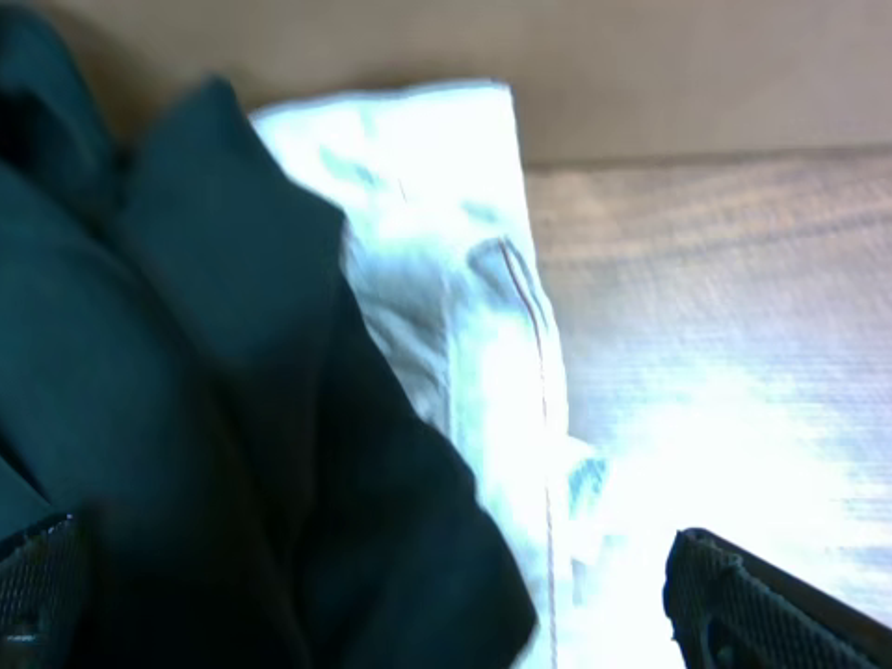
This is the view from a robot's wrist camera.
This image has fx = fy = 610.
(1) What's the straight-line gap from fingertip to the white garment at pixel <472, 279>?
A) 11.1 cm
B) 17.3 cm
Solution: A)
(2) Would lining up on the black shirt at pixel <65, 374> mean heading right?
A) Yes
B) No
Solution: B)
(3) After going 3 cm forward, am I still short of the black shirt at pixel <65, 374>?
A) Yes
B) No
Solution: A)
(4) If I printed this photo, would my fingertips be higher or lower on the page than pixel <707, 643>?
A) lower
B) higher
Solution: B)
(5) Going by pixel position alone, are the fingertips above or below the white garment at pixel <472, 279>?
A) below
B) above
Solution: A)
